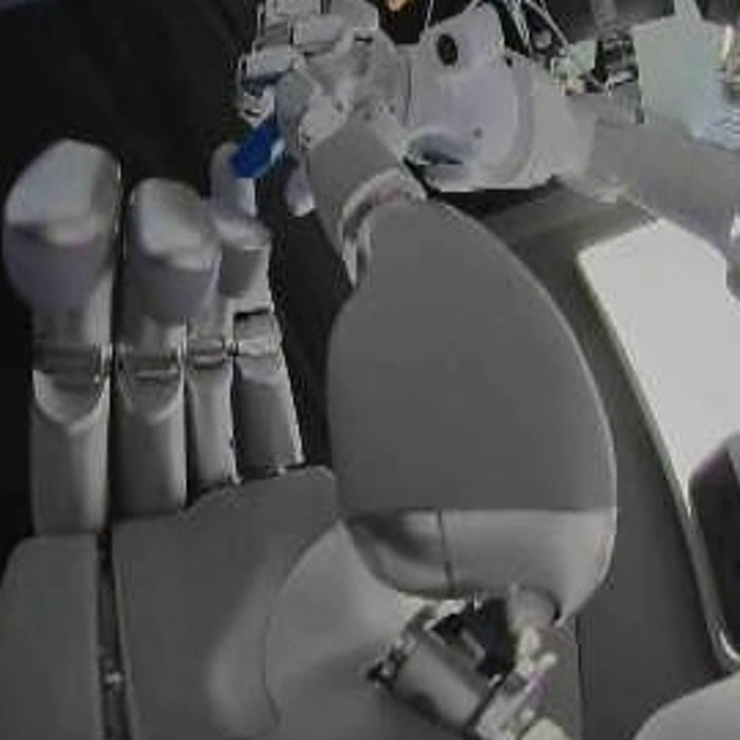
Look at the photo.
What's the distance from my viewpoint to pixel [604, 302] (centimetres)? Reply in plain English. That's 184.8 cm.
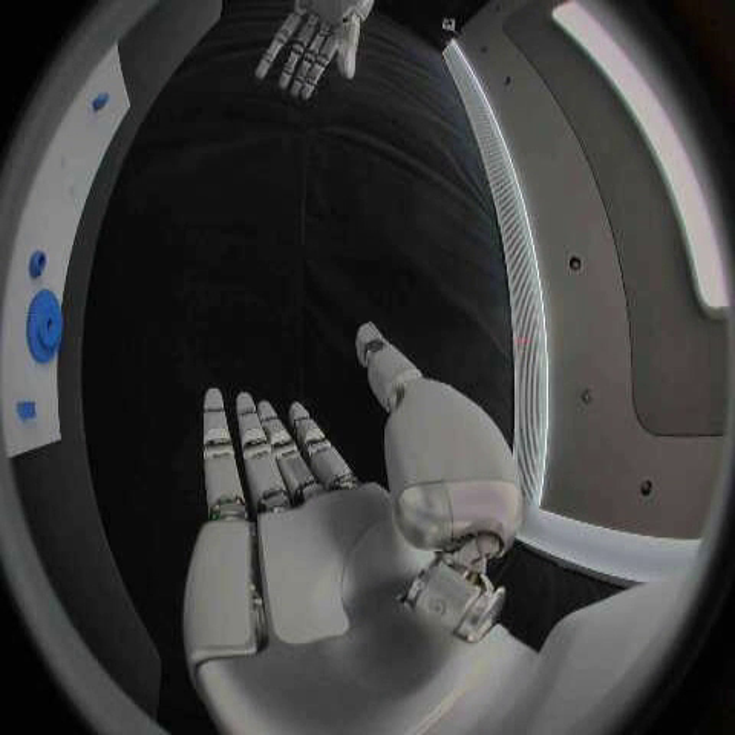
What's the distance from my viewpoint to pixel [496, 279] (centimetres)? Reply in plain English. That's 102.0 cm.
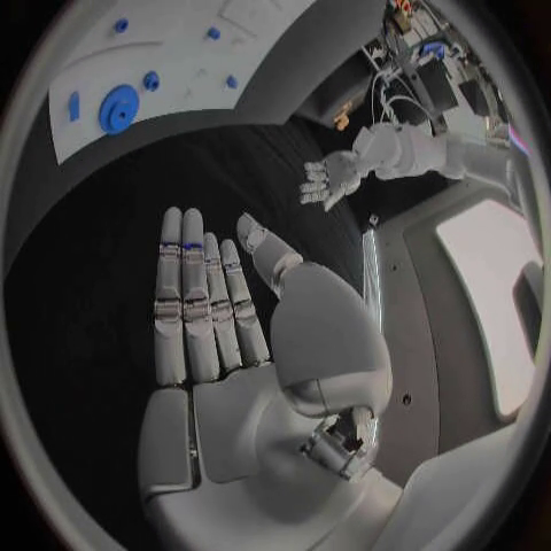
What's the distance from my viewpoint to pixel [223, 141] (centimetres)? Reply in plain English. That's 85.4 cm.
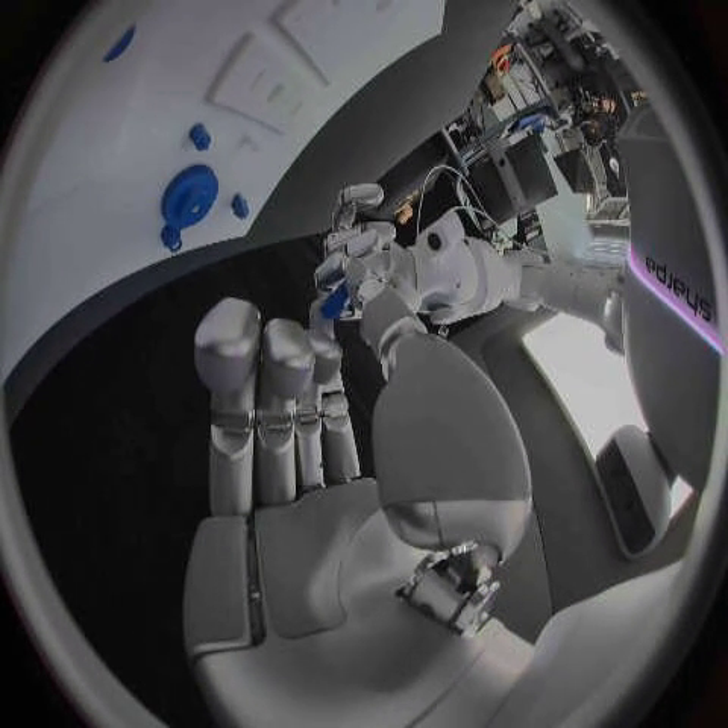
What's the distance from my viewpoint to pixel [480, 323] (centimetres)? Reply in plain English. That's 243.4 cm.
